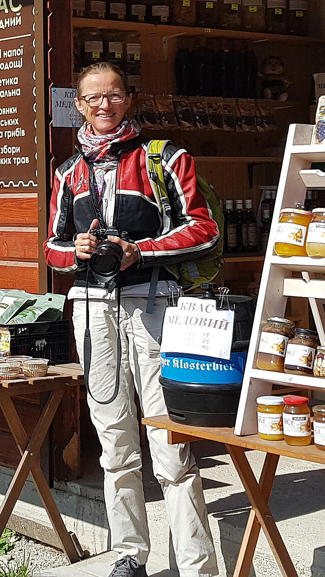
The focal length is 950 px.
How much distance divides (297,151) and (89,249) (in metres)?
0.85

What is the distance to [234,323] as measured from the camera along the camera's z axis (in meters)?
2.78

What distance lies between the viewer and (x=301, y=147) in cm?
262

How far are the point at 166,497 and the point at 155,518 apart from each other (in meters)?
0.51

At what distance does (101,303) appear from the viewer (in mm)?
3345

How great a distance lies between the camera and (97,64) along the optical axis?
10.9 feet

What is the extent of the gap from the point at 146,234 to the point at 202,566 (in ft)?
3.81

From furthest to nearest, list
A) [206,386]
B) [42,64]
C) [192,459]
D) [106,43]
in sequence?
[106,43], [42,64], [192,459], [206,386]

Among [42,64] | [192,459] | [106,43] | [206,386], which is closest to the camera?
[206,386]

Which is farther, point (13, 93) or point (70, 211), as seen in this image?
point (13, 93)

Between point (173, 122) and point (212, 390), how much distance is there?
9.31ft

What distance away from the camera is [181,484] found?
325 cm

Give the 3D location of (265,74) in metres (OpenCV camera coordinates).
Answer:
(0.63, -1.31, 5.80)

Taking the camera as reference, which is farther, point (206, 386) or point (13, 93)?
point (13, 93)

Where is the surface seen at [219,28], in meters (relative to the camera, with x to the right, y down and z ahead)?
(0.33, -1.52, 5.54)

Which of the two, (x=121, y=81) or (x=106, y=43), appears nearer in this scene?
(x=121, y=81)

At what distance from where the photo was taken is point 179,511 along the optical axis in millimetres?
3234

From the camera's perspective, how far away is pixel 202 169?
5.67 m

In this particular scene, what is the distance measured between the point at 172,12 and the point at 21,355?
2.48m

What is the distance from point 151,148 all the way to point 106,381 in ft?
2.76

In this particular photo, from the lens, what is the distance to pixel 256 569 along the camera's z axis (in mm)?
3343

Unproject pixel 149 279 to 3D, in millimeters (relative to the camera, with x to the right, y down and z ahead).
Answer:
(-45, -33, 3323)

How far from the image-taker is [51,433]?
420 cm
